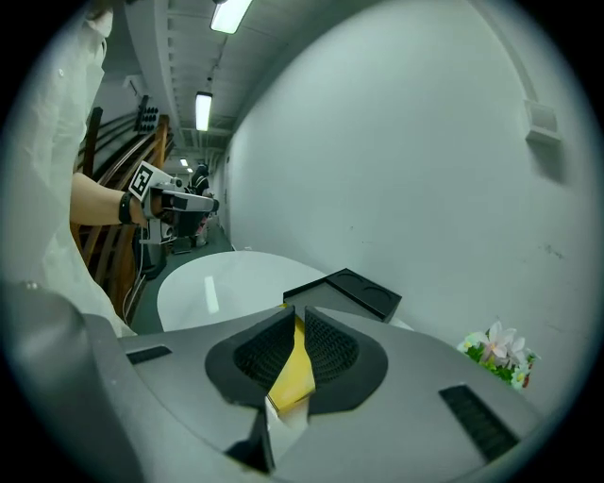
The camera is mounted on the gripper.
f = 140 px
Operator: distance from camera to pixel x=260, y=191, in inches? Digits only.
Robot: 46.2
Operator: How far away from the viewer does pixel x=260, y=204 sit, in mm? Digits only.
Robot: 1193
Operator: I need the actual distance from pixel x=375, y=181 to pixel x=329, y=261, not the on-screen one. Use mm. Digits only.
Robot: 358
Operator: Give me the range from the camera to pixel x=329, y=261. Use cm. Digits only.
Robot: 59.8
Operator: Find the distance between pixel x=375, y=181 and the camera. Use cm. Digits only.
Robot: 40.0
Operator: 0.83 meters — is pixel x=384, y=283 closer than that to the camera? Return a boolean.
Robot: true
